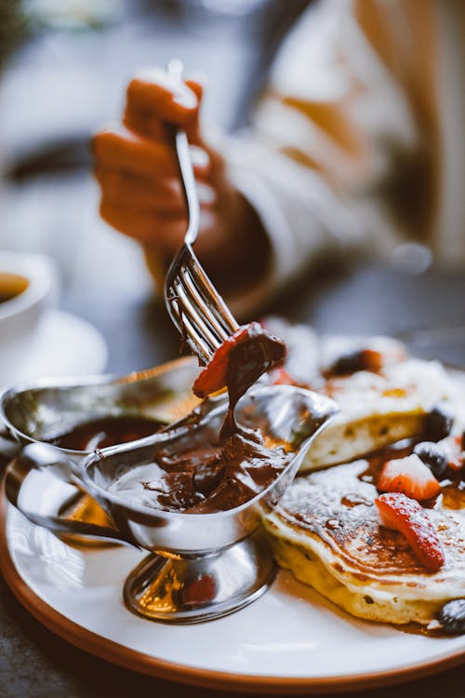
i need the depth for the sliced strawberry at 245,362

428 millimeters.

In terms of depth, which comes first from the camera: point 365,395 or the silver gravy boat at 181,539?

The silver gravy boat at 181,539.

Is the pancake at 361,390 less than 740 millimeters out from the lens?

Yes.

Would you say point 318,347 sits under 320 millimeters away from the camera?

No.

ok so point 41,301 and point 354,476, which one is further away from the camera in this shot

Point 41,301.

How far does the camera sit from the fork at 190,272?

464 millimeters.

